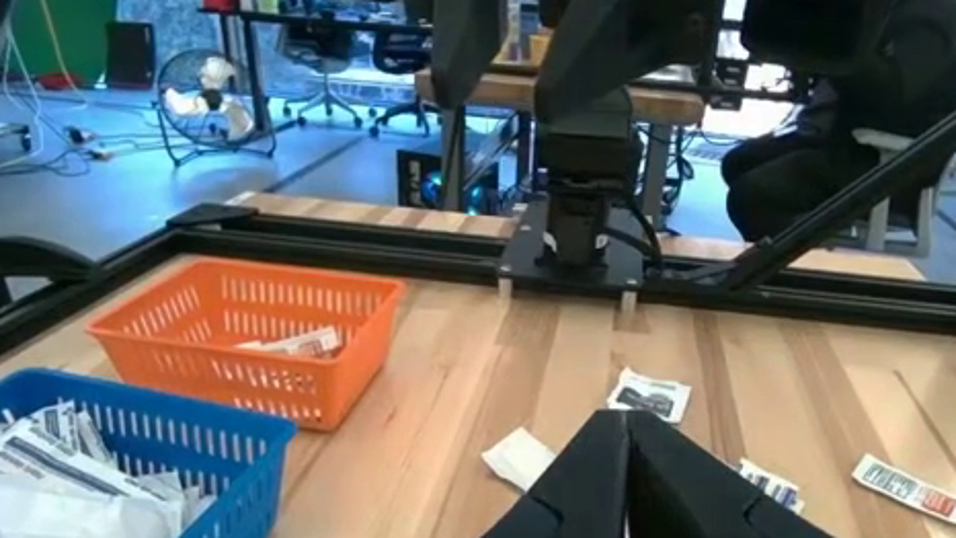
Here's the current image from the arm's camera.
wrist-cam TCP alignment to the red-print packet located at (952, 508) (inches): 8.0 right, then 6.4 down
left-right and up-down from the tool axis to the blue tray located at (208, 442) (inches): 7.2 left, then 4.1 down
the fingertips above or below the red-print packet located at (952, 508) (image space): above
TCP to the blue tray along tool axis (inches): 7.1
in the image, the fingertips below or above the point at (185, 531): above
